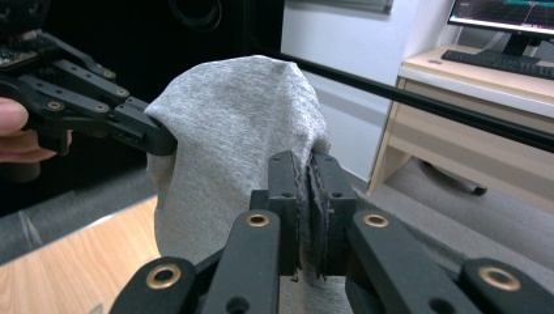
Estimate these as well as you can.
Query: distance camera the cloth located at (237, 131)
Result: 142 mm
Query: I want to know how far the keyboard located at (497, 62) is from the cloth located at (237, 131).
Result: 1478 mm
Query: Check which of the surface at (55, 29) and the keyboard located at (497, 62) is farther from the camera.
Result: the keyboard located at (497, 62)
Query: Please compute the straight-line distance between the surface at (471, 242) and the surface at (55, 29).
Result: 1941 mm
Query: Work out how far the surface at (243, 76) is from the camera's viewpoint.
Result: 137 mm
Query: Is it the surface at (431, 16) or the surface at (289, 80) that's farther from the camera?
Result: the surface at (431, 16)
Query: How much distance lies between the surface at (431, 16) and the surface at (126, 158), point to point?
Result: 1626 mm
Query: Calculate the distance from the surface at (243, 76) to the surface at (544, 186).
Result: 1357 mm
